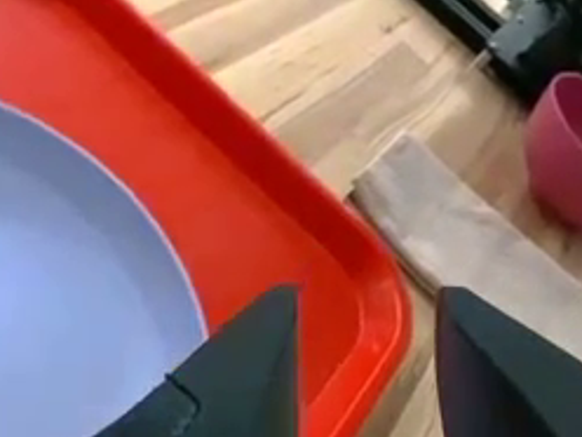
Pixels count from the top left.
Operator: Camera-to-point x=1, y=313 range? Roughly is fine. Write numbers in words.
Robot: thirty-two centimetres
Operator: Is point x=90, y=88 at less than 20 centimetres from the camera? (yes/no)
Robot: no
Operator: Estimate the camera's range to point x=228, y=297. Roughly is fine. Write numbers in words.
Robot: forty centimetres
